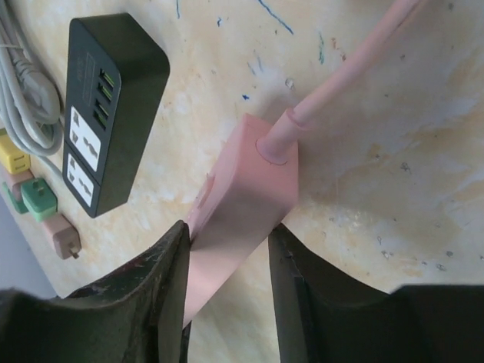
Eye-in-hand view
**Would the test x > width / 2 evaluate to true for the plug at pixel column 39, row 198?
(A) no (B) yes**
(A) no

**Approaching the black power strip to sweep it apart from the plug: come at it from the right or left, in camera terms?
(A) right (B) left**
(B) left

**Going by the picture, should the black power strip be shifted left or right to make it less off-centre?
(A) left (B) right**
(B) right

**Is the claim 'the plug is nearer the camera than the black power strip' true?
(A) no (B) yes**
(A) no

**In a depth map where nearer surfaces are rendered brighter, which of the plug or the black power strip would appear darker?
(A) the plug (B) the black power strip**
(A) the plug

